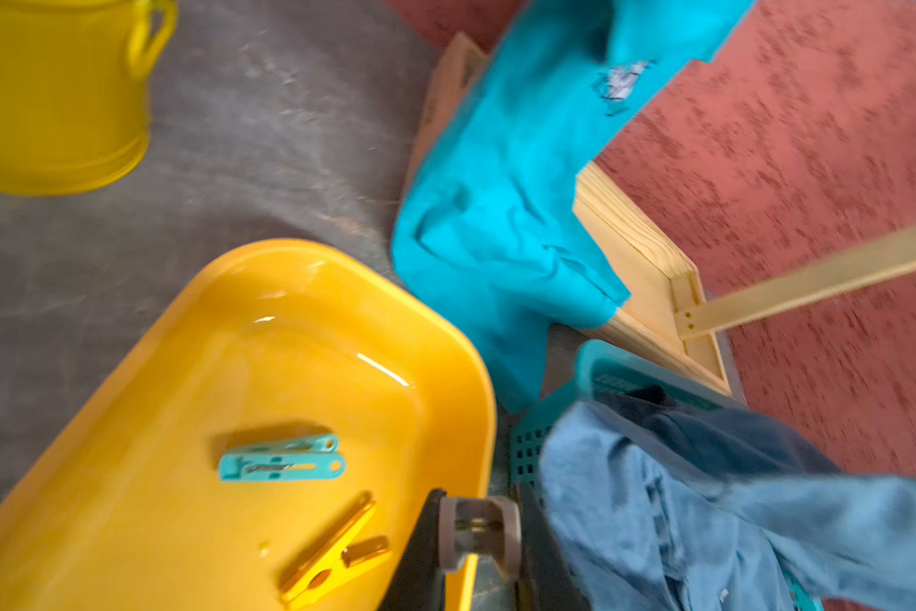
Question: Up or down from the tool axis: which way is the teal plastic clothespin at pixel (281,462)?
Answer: down

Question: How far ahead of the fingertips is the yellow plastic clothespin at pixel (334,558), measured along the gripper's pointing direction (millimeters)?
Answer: 43 millimeters

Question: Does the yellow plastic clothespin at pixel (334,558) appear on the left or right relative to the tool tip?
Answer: left

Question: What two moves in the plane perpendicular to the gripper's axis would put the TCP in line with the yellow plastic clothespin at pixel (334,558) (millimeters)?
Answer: left 74 millimeters; down 102 millimeters

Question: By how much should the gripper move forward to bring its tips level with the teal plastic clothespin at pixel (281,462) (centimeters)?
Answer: 6.1 centimeters

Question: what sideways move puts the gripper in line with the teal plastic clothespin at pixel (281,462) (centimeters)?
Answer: left 9.8 centimeters

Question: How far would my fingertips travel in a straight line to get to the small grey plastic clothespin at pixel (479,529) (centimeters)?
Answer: 2.0 centimeters

